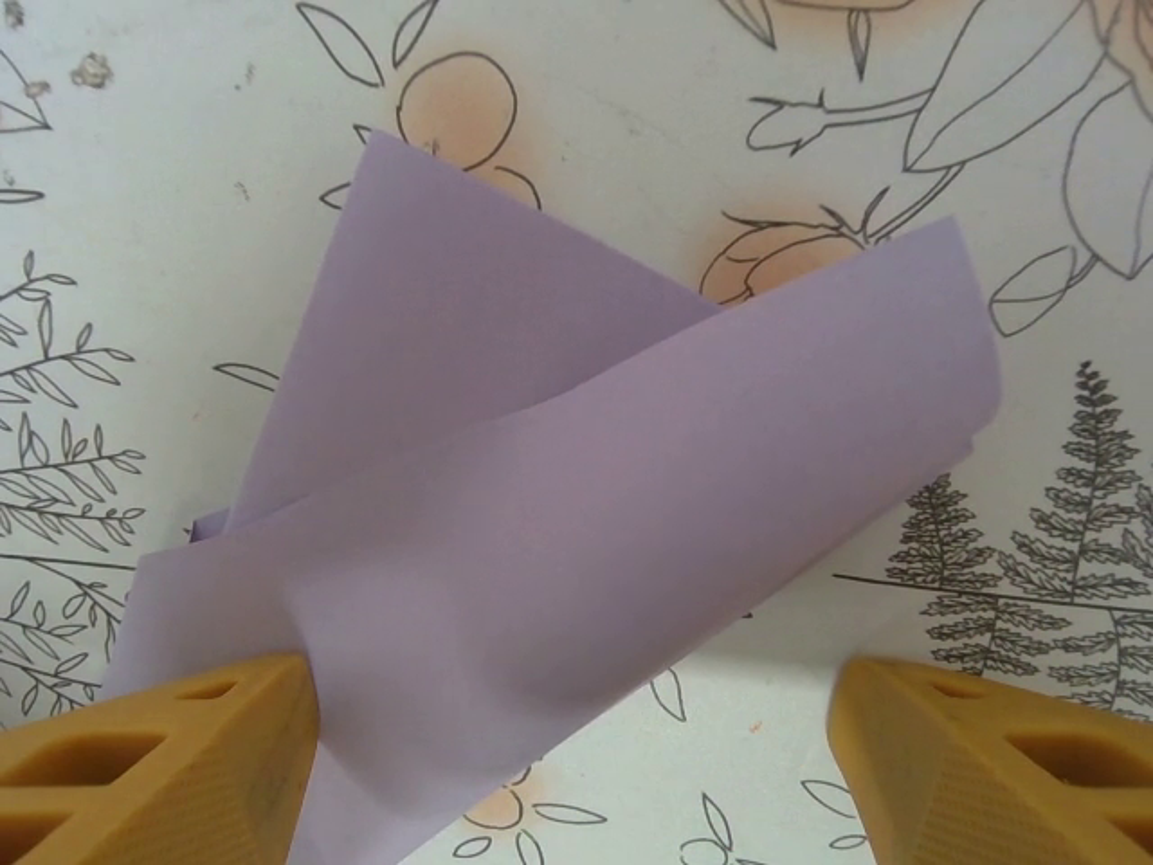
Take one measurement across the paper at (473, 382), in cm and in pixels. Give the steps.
Real size ~ 6.5 cm
Edges: (346, 204), (674, 663)
Size in the image = sqrt((674 - 346)**2 + (663 - 204)**2) = 564 px
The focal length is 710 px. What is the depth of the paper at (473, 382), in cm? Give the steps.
Distance from the camera = focal length * real size / size in the image = 710 * 6.5 / 564 = 8.2 cm
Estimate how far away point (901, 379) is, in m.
0.074
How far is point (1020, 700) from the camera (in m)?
0.076
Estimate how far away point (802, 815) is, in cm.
9.8
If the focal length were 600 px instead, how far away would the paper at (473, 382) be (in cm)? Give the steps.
Distance from the camera = focal length * real size / size in the image = 600 * 6.5 / 564 = 6.9 cm
